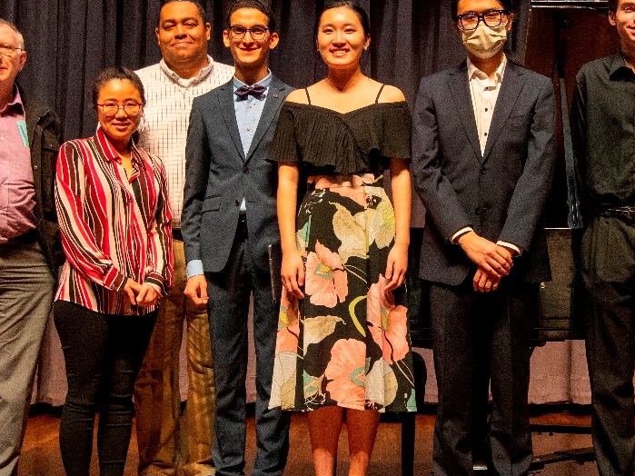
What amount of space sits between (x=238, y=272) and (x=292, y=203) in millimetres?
357

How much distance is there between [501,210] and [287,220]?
2.13ft

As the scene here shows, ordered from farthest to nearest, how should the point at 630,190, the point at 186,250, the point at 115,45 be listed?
1. the point at 115,45
2. the point at 186,250
3. the point at 630,190

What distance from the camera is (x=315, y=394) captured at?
10.6ft

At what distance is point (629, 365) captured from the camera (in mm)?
3124

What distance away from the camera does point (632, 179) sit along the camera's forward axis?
3024 millimetres

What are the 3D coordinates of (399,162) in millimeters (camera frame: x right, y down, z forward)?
(253, -234, 3278)

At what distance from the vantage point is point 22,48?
3.80 m

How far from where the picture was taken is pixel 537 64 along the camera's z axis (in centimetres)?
389

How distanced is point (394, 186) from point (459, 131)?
0.28 m

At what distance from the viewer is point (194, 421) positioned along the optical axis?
411 centimetres

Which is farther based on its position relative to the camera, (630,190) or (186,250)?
(186,250)

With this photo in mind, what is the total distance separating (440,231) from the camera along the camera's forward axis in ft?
10.3

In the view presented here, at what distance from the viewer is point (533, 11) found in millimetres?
3760

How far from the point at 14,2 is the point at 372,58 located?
2.09m

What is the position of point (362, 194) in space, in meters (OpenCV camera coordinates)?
(0.14, -0.13, 3.22)

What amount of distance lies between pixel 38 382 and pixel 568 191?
3898mm

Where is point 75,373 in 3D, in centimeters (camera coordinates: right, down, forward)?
(-72, 40, 344)

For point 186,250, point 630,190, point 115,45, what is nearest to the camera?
point 630,190

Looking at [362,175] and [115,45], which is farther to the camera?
[115,45]

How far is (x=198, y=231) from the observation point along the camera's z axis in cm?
356

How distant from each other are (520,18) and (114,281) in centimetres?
363
